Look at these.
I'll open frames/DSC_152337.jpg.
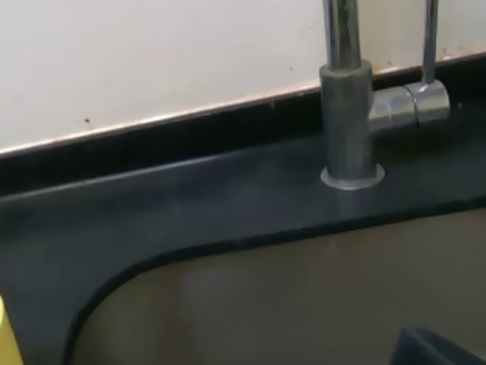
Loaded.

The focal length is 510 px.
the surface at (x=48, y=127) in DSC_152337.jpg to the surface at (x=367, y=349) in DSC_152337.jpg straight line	13 inches
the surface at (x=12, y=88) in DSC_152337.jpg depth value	18 inches
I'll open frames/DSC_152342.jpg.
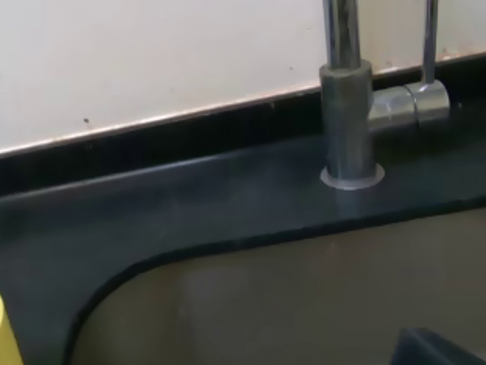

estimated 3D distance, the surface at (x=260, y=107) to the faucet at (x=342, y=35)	5 inches
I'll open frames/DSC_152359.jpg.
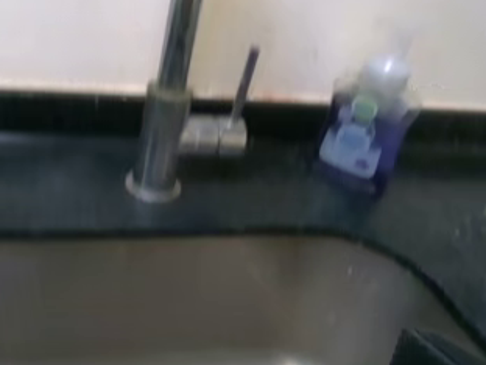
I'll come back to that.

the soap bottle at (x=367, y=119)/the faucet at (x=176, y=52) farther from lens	the soap bottle
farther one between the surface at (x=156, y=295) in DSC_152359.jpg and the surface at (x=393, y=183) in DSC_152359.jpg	the surface at (x=393, y=183) in DSC_152359.jpg
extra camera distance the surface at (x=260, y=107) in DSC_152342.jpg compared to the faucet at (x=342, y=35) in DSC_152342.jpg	4 inches
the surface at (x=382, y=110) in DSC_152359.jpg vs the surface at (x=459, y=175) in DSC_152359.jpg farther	the surface at (x=459, y=175) in DSC_152359.jpg
